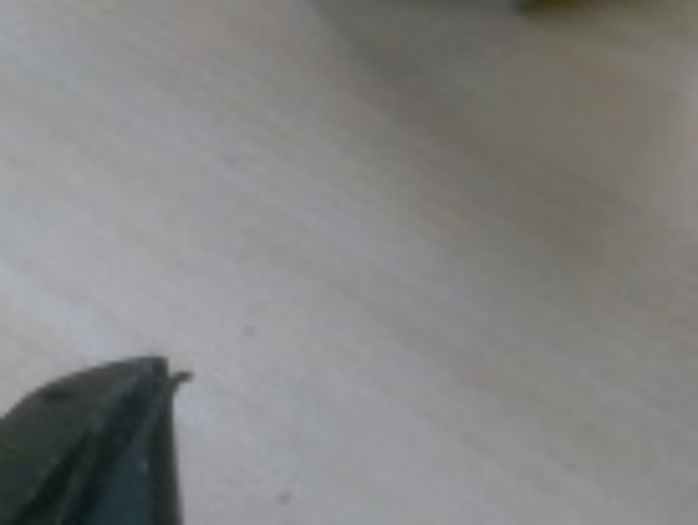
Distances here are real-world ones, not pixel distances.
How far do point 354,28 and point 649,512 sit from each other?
8.6cm

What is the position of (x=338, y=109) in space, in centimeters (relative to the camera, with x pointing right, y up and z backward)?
(-0.1, 2.2, -16.4)

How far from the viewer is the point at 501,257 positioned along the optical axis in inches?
5.92

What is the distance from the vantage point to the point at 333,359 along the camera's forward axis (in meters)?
0.143

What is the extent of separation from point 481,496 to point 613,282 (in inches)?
1.42

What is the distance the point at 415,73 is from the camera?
16.8cm

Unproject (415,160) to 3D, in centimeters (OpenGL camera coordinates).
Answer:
(1.0, 1.4, -15.9)

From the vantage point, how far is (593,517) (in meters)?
0.130

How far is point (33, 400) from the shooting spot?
8.7 centimetres

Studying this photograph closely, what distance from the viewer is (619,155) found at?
6.26 inches

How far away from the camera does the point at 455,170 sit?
0.519 feet

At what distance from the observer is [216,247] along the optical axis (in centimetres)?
15.2

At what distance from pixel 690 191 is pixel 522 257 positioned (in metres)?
0.028

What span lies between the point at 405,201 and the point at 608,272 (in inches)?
1.18

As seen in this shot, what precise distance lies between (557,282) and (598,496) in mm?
31

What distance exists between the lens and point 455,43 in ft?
0.560

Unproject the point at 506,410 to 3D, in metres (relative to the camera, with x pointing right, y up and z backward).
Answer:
(0.020, -0.019, -0.138)

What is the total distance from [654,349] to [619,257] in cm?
1.5
